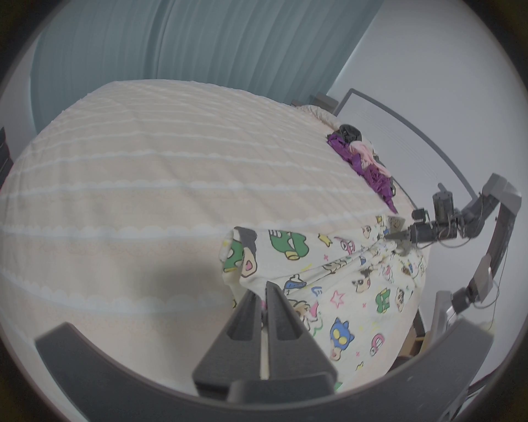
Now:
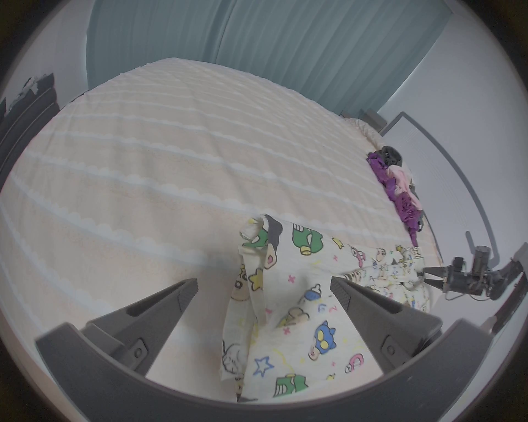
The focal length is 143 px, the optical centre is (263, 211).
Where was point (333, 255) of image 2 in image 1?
[323, 255]
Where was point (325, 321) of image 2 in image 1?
[336, 319]
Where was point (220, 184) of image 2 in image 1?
[183, 211]
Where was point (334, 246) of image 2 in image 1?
[322, 245]
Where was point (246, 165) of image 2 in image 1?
[206, 180]
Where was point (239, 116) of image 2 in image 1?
[188, 127]
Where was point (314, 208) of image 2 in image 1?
[290, 206]
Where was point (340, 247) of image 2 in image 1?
[328, 245]
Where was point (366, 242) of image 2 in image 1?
[350, 225]
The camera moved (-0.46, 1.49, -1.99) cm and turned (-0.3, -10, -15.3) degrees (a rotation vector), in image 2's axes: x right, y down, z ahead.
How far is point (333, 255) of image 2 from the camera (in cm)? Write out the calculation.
Same point in image 1: (323, 255)
Lens distortion: too large to triangulate
Depth ≈ 16.3 cm
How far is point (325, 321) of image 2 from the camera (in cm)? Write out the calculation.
Same point in image 1: (336, 319)
Lens distortion: too large to triangulate
Depth ≈ 14.2 cm
